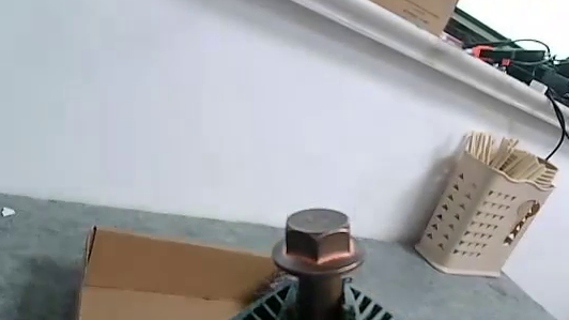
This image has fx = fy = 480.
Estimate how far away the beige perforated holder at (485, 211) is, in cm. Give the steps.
True span ≈ 14.7 cm
Opposite edges: (456, 273), (505, 174)
Span in pixels = √((505 - 456)² + (273 - 174)²) = 110 px
Depth = focal length · true span / span in pixels = 480 · 14.7 / 110 = 64.1 cm
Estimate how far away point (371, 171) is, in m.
0.582
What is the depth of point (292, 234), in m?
0.122
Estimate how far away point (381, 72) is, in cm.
51.6
